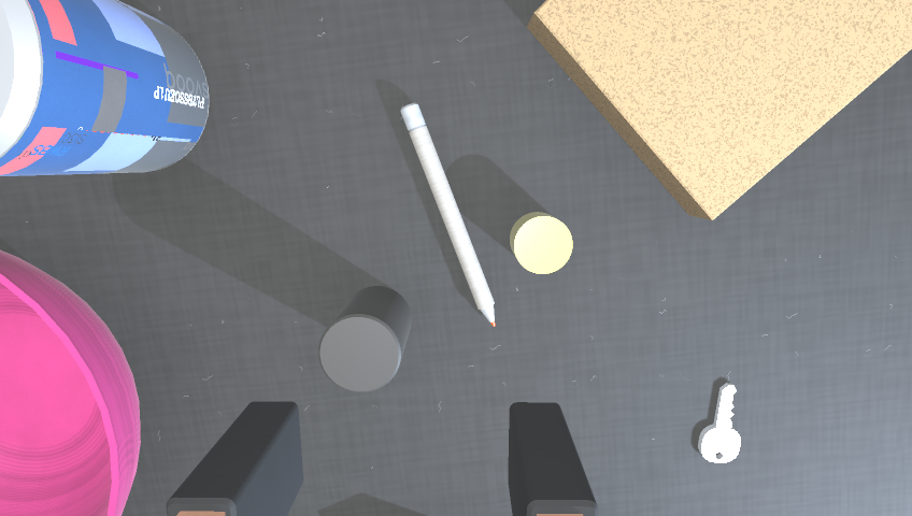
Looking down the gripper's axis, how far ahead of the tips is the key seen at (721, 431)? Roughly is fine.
It's 18 centimetres.
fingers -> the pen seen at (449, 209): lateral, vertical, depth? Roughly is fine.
Approximately 0 centimetres right, 2 centimetres up and 17 centimetres forward.
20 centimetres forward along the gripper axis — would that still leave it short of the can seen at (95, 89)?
no
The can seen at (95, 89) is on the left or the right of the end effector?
Left.
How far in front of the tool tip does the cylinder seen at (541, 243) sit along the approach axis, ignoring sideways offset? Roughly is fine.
16 centimetres ahead.
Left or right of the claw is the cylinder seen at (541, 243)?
Right, as far as I can tell.
